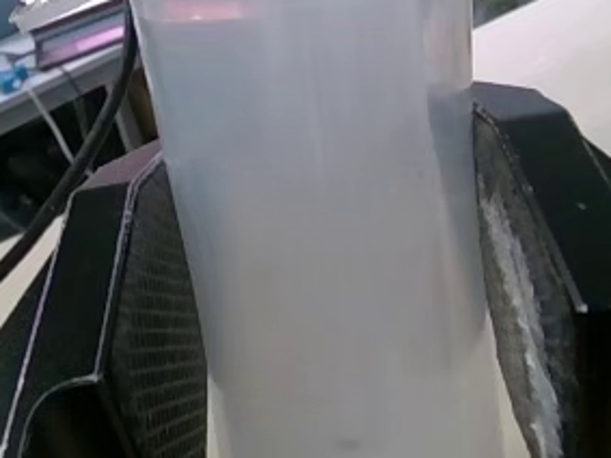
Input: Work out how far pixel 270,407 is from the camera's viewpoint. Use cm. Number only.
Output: 9.2
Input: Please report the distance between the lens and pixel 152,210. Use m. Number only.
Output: 0.084
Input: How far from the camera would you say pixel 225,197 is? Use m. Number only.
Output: 0.083
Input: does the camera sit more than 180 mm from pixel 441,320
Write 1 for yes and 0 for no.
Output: 0
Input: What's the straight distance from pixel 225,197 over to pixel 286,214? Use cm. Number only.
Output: 0.6
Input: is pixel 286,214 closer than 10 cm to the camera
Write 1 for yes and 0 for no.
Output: 1
